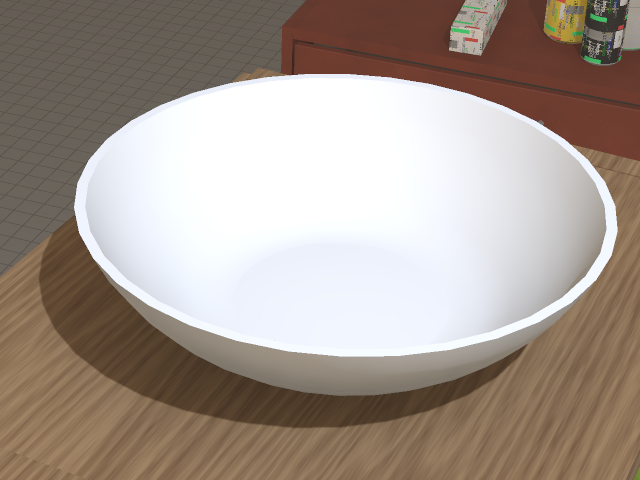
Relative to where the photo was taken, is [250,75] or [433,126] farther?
[250,75]

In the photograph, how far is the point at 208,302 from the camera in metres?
0.445

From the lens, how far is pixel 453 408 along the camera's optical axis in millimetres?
415

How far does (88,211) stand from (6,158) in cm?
248.8

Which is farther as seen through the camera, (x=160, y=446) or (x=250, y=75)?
(x=250, y=75)

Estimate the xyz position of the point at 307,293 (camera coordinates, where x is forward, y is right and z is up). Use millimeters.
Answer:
(452, -4, -16)

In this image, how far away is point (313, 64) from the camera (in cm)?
206.2

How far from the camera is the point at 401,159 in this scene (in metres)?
0.488

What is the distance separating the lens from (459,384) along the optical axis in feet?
1.391

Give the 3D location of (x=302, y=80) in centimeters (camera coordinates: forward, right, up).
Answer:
(48.9, -0.6, 5.1)

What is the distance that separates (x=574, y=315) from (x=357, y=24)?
1652 millimetres

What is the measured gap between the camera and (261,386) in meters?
0.420

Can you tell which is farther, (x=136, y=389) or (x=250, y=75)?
(x=250, y=75)

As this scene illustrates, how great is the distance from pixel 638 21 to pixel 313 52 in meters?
0.428

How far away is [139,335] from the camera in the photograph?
43.8 centimetres

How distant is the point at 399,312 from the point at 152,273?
7.2 centimetres

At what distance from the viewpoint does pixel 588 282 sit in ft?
1.300
